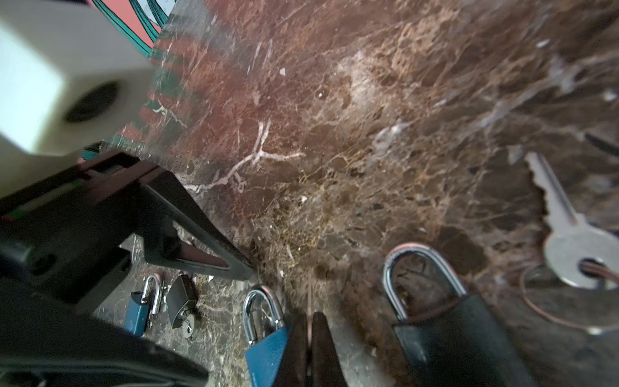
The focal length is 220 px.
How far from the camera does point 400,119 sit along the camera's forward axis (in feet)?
0.336

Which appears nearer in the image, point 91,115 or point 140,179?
point 91,115

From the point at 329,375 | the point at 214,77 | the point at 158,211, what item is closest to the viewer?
the point at 329,375

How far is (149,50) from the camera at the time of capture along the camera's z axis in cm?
48.1

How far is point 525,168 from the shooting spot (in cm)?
7.3

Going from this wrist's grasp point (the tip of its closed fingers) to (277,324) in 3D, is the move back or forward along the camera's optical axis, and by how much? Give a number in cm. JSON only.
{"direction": "forward", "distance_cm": 2.3}

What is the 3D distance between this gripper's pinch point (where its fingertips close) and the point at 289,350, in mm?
26

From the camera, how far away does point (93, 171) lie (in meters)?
0.115

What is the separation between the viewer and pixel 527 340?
0.219 feet

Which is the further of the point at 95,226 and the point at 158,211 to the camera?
the point at 158,211

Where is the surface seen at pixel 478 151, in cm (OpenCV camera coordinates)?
(6.5, -1.8, 8.2)

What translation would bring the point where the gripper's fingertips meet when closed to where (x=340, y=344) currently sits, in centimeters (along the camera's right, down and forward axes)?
(1.7, 1.4, 1.0)

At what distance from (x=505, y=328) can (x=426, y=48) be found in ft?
0.357

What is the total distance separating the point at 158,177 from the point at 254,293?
0.282 ft

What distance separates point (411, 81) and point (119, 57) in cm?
11.3

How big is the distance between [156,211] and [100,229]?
2.5 cm

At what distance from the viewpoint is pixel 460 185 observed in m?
0.084

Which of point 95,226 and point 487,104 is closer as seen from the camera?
point 487,104

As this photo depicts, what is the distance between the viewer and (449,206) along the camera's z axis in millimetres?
85

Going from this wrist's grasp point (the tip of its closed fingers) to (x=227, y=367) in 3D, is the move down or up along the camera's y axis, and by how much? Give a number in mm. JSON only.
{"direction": "down", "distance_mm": 59}

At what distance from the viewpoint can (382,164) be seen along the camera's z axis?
105 mm

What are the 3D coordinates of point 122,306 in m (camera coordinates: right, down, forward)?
(-0.266, 0.143, 0.313)

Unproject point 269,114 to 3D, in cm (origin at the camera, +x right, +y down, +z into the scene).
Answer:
(-2.9, -6.2, 16.6)

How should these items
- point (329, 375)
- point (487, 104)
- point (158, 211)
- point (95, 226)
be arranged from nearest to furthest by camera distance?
point (329, 375)
point (487, 104)
point (95, 226)
point (158, 211)

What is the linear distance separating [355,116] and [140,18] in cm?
55.8

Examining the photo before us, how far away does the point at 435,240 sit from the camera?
8.6 centimetres

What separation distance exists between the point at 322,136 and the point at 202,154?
0.153 meters
